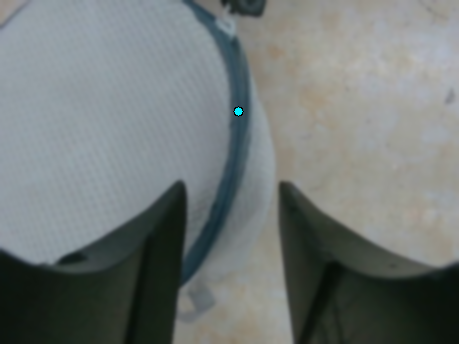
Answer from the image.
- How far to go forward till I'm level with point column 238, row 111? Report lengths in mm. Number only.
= 25
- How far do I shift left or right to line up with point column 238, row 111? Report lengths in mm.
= 2 to the right
